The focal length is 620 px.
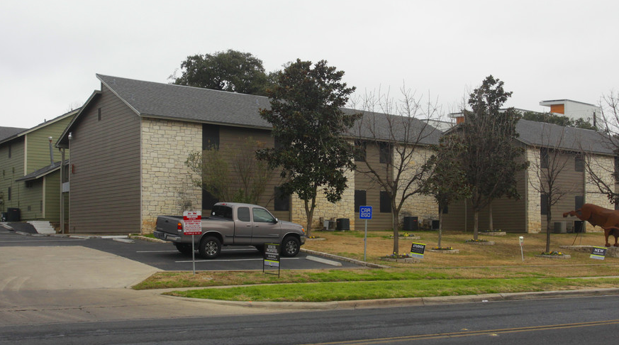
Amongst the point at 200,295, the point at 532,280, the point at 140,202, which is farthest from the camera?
the point at 140,202

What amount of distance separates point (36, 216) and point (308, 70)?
2084 centimetres

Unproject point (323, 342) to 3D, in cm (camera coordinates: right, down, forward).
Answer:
(20, 246, 908)

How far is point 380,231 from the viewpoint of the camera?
117 feet

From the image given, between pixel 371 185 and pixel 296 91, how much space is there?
10.5 metres

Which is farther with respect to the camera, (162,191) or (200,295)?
(162,191)

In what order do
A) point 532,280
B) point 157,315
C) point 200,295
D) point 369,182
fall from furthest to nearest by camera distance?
point 369,182
point 532,280
point 200,295
point 157,315

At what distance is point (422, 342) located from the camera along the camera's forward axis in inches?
363

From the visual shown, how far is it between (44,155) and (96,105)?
11.0m

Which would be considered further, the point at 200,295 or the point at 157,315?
the point at 200,295

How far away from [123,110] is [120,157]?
227cm

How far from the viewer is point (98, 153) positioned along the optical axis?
31.6 m

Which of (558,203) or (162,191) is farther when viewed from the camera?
(558,203)

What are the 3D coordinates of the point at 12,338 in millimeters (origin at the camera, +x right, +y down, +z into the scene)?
(-4175, 2325, 8697)

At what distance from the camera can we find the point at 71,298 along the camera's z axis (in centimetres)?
1273

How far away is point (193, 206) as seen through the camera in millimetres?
28460

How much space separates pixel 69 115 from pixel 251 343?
3578 cm

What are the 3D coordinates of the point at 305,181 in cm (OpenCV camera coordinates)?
(-19, 38, 2699)

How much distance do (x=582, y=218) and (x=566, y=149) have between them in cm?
997

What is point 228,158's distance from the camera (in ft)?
93.4

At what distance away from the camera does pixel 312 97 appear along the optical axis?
2742cm

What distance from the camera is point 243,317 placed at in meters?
11.5

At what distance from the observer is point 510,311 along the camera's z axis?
42.8 feet
